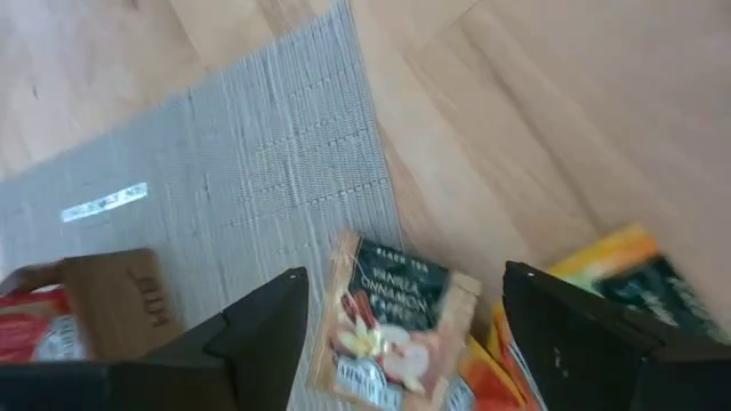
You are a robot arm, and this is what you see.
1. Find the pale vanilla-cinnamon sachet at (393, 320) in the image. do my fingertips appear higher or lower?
higher
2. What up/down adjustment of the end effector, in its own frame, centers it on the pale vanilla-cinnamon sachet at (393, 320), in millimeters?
38 millimeters down
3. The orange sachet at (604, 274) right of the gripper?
yes
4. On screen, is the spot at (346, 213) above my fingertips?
yes
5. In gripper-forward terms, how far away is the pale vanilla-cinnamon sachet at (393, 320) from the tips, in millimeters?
about 30 millimeters
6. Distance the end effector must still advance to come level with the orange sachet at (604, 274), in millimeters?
about 15 millimeters
